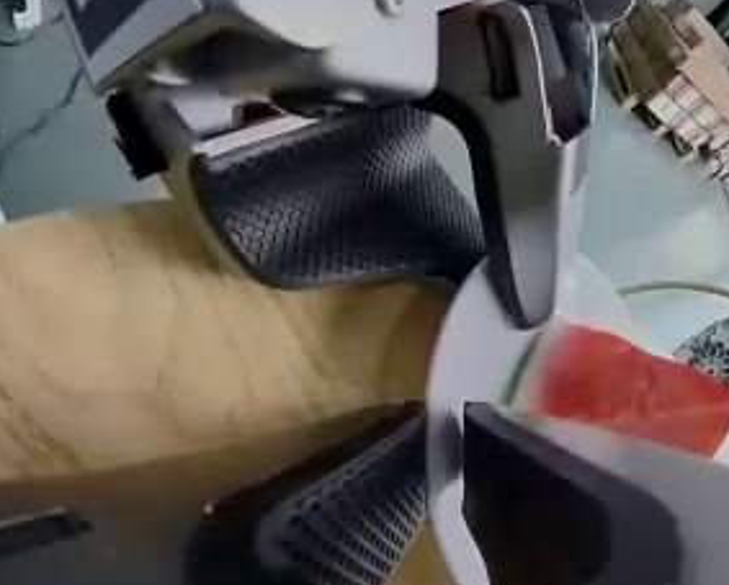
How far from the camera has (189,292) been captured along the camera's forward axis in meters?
0.114

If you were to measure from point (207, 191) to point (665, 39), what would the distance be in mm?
3064

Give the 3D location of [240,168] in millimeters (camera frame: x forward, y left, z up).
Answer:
(105, 35, 33)

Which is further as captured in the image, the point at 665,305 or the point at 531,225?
the point at 665,305

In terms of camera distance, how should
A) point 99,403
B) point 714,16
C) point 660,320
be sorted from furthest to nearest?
point 714,16, point 660,320, point 99,403

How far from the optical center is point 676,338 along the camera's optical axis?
4.392 feet

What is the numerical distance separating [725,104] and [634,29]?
1003 millimetres

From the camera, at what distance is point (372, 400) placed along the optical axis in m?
0.127

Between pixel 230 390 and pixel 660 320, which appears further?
pixel 660 320

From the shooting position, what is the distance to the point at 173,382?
0.105 meters

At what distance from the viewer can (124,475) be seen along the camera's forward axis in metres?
0.094

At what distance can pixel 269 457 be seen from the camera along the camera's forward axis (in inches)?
4.30

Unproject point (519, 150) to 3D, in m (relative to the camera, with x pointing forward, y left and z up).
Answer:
(0.103, -0.045, 0.041)

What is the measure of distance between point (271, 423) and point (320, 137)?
0.084 metres

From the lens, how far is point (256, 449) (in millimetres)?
109

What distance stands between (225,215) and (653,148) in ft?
9.122

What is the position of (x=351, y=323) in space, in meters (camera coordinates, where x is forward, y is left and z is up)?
(0.133, 0.004, -0.010)

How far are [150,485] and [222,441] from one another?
0.022 metres

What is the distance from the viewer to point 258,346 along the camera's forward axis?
0.118 m

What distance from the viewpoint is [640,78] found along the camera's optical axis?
196.1cm

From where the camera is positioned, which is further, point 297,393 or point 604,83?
point 604,83

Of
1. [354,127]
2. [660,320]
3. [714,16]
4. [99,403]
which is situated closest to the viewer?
[99,403]

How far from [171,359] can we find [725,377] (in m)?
0.646
